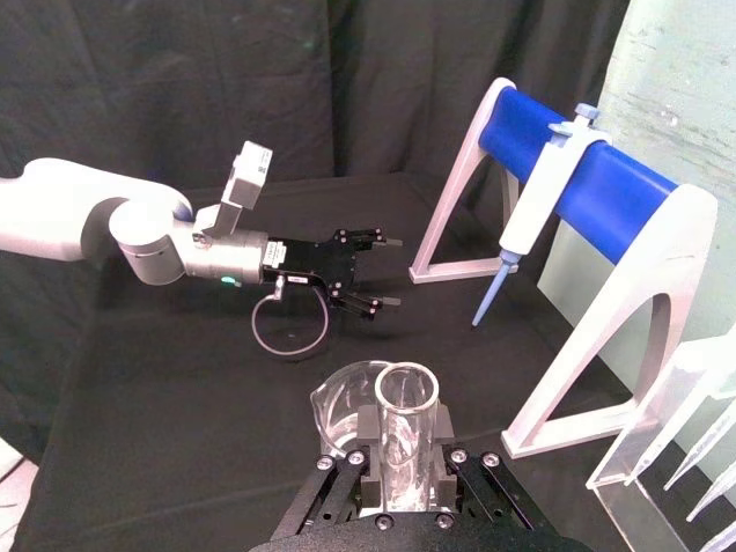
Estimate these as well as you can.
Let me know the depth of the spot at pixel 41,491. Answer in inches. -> The spot at pixel 41,491 sits about 15.6in away.
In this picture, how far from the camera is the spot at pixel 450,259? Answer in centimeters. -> 70.7cm or so.
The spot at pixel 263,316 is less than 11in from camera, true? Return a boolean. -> False
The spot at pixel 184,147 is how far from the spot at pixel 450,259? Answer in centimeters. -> About 51.5cm apart.
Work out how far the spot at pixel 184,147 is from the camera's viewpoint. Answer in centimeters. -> Looks like 81.8cm.
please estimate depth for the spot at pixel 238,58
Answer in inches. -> I'd estimate 29.0in.
